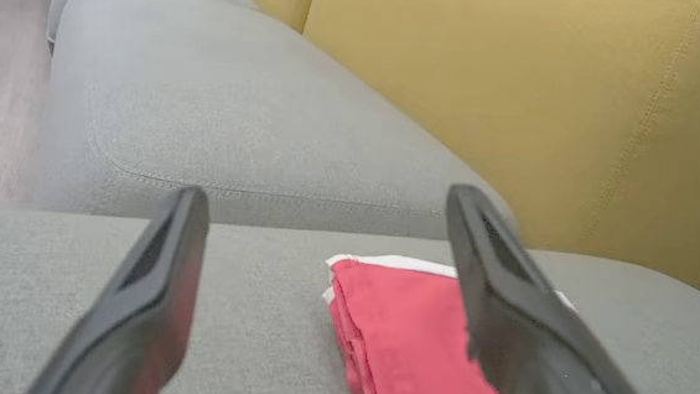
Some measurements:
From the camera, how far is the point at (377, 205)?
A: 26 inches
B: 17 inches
A: 26 inches
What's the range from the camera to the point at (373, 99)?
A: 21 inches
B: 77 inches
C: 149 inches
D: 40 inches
D: 40 inches
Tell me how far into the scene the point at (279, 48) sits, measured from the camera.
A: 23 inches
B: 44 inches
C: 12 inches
B: 44 inches
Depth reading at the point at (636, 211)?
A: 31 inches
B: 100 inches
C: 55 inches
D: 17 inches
A: 31 inches
